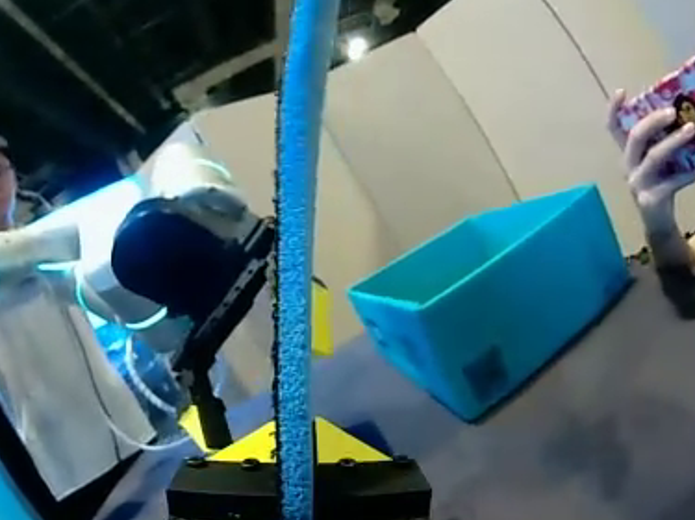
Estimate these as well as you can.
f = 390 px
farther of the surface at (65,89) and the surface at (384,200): surface at (65,89)
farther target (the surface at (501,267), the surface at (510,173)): surface at (510,173)
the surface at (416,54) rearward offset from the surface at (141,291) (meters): 1.89
